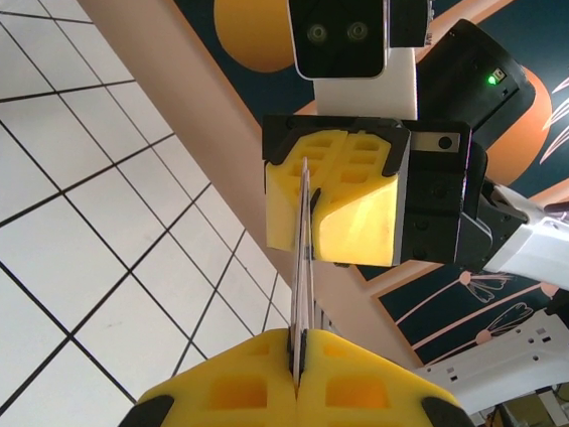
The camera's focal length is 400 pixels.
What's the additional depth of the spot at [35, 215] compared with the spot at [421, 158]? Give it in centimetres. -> 15.1 centimetres.
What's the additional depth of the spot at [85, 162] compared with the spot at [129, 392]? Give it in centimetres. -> 9.7 centimetres.
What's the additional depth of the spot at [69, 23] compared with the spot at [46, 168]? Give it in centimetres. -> 16.4 centimetres.
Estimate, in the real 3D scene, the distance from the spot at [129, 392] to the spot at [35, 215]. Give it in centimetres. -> 17.2 centimetres.
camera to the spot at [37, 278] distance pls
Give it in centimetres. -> 31.9 centimetres.
